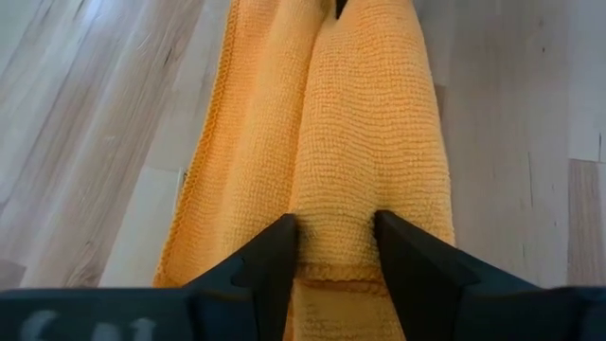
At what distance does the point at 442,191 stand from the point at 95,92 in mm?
166

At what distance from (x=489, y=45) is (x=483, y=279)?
103mm

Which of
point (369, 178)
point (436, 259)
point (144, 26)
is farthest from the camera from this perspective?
point (144, 26)

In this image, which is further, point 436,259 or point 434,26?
point 434,26

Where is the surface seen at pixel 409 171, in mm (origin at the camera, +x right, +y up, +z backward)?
(35, 1, -103)

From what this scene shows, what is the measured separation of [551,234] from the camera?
10.3 centimetres

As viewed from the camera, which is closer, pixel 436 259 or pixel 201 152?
pixel 436 259

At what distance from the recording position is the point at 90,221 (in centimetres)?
13.4

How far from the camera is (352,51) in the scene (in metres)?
0.120

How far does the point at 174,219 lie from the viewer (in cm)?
12.2

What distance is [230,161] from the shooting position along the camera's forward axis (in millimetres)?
125

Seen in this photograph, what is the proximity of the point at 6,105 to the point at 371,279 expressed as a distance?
8.30 inches

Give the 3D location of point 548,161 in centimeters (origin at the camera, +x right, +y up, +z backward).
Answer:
(8.6, 0.4, -10.8)

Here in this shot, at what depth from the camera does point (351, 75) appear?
11.7cm

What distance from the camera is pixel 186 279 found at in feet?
0.383

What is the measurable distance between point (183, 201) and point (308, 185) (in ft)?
0.175

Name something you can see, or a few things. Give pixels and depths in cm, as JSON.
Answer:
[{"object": "roll", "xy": [337, 223], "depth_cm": 10.2}, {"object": "orange cloth", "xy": [240, 142], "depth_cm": 12.3}]

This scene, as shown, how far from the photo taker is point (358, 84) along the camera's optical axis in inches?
4.53
